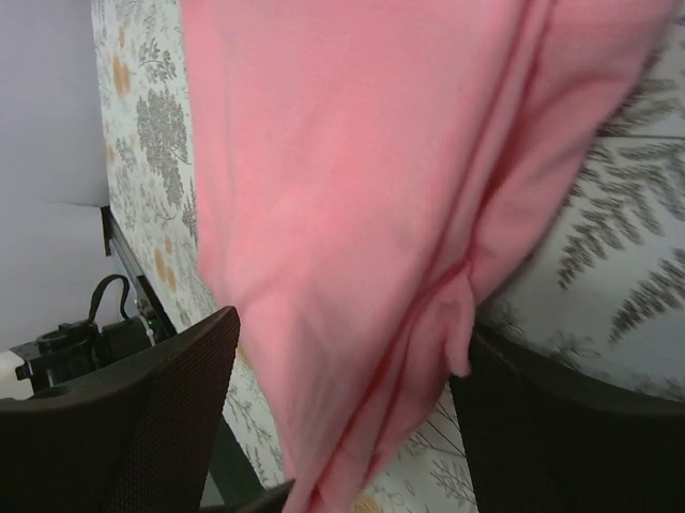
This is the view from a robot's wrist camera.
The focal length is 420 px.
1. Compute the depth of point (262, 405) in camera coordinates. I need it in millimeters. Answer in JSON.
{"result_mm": 305}
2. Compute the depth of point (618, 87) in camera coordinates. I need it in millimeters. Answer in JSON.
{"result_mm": 93}
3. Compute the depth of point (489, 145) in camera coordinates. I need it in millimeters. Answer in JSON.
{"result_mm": 103}
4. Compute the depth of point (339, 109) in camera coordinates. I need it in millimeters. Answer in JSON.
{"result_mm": 139}
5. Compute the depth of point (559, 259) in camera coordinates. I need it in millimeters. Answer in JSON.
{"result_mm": 116}
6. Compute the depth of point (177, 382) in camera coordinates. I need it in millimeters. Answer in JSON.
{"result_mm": 95}
